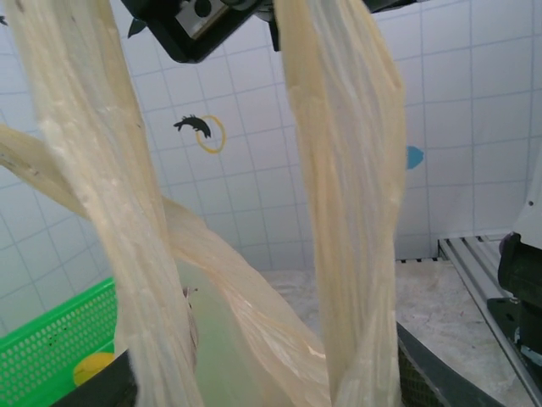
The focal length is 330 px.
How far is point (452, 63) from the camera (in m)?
0.583
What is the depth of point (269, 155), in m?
0.703
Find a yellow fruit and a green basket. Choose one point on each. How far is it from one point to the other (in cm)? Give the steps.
Yellow fruit: pixel (95, 362), depth ≈ 45.2 cm
Green basket: pixel (40, 354), depth ≈ 48.3 cm
Offset across the image ≈ 9.8 cm
Depth offset = 48.3 - 45.2 = 3.1 cm
Distance = sqrt(offset across the image^2 + depth offset^2) = sqrt(9.8^2 + 3.1^2) = 10.3 cm
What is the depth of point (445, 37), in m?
0.571
